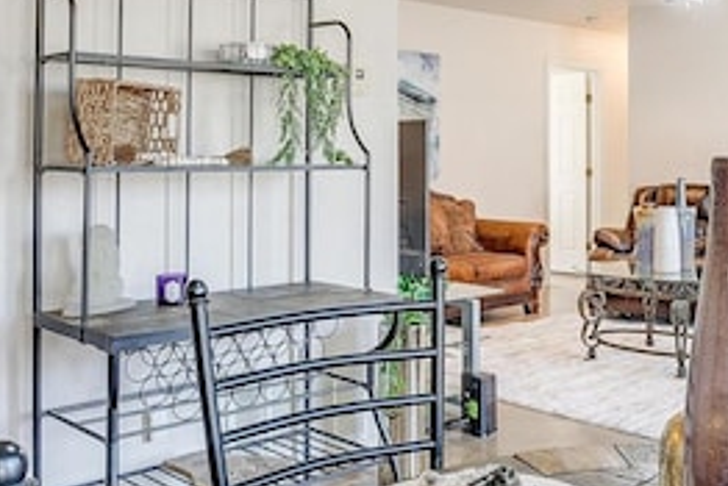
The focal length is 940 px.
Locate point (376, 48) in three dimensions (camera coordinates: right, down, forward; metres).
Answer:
(0.06, -0.76, 3.66)

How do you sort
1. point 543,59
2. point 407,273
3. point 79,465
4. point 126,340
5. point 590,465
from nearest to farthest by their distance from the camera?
point 590,465 < point 126,340 < point 79,465 < point 407,273 < point 543,59

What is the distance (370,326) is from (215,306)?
83 centimetres

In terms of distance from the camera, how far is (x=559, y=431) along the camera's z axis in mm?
3982

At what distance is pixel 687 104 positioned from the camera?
7071mm

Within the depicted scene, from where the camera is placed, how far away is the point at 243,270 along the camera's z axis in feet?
11.1

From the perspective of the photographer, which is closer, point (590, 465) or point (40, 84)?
point (590, 465)

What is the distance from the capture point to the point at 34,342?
9.49 ft

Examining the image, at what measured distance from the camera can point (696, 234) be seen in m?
5.28

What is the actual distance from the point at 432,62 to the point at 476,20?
0.66 meters

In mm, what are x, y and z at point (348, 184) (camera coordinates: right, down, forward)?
(-48, -227, 3629)

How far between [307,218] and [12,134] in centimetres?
101

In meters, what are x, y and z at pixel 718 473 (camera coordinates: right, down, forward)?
(0.32, 0.21, 0.83)

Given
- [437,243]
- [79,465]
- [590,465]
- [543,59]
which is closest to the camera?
[590,465]

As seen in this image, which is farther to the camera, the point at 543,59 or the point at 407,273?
the point at 543,59

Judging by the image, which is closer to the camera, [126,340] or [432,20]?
[126,340]

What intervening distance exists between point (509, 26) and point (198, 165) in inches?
217

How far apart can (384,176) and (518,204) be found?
4548 mm

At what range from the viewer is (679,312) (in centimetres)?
477

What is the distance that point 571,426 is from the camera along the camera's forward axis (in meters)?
4.05

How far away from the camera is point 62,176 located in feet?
9.72

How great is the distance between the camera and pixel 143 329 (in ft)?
8.40

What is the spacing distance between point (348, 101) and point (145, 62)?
0.83 metres
